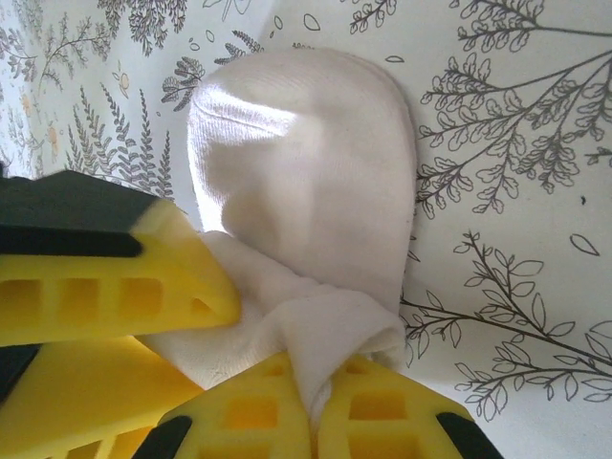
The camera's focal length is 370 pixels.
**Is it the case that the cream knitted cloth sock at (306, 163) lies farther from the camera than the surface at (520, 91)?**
yes

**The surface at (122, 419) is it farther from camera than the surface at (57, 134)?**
no

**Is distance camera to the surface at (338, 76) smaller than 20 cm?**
yes

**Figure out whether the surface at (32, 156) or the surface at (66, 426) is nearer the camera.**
the surface at (66, 426)

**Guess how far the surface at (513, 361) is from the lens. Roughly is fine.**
9 cm

